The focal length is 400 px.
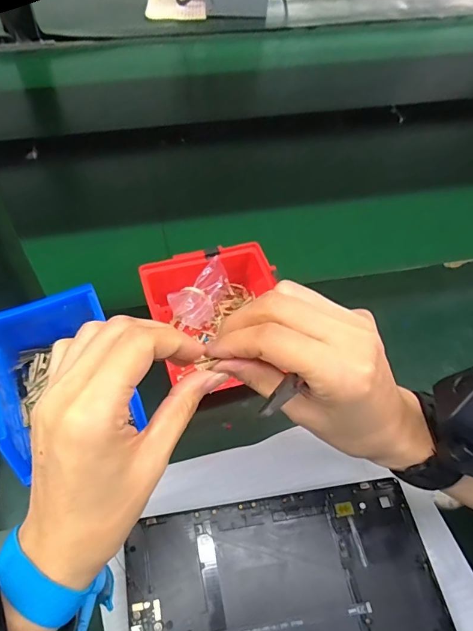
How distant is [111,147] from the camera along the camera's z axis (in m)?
0.63

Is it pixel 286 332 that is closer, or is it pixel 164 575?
pixel 286 332

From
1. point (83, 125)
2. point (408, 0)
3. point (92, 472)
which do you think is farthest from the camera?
point (408, 0)

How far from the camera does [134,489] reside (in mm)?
172

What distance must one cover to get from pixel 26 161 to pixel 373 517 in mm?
634

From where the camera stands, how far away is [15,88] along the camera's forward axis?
0.82 metres

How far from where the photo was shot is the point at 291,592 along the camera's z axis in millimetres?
286

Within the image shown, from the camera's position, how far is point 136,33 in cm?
88.5

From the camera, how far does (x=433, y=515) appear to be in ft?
1.08

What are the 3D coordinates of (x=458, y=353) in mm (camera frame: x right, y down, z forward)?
(229, 45, 439)

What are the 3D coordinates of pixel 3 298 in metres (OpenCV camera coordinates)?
(-0.193, -0.012, 0.325)

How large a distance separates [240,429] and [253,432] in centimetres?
1.1

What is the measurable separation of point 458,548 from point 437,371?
0.555 feet

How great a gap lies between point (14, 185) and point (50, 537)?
58.4 cm

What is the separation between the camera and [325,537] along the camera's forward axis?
12.26 inches

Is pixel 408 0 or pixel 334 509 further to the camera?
pixel 408 0

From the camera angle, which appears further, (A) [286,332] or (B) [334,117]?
(B) [334,117]

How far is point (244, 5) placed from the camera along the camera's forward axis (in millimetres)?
911

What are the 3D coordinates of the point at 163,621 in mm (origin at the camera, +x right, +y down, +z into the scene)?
(-53, 227, 263)

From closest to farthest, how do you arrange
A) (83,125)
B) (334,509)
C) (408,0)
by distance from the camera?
(334,509) → (83,125) → (408,0)

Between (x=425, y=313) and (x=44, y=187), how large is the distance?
1.836ft

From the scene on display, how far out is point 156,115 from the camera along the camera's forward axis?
1.00m

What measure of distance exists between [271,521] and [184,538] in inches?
2.85
